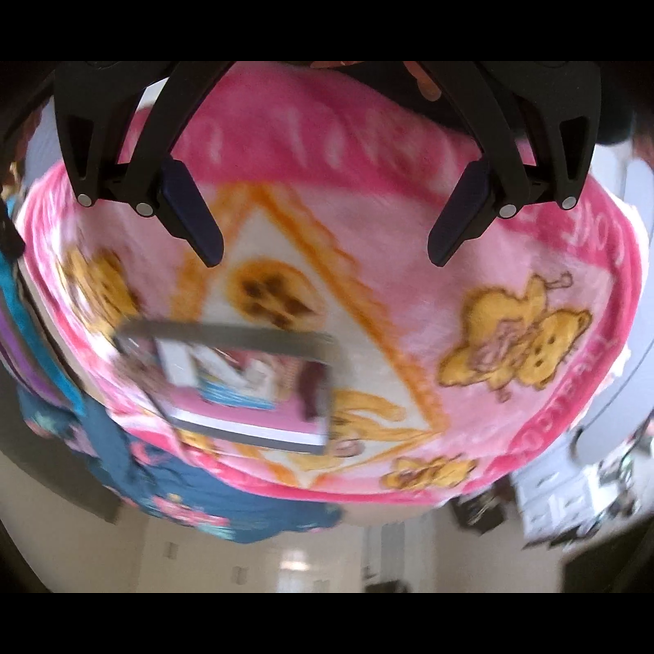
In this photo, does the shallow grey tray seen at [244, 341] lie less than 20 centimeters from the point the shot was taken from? no
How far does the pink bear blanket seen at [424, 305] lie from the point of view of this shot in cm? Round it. 22
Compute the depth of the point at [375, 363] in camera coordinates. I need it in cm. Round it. 28
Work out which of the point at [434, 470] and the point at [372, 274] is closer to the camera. point at [372, 274]
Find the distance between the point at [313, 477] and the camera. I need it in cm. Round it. 52
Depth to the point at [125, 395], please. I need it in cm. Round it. 43
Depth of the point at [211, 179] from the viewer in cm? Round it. 16
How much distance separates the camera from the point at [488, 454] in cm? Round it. 38
